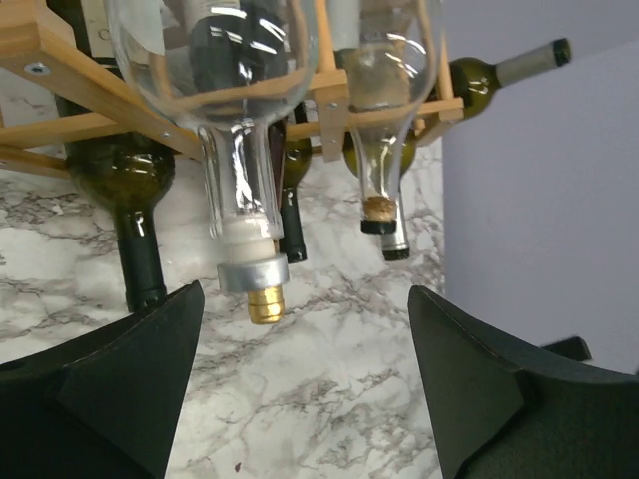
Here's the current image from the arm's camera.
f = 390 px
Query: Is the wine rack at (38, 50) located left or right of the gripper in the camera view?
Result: left
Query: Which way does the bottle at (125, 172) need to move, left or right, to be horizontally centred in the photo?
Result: right
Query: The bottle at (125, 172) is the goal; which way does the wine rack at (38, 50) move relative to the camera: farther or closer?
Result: farther
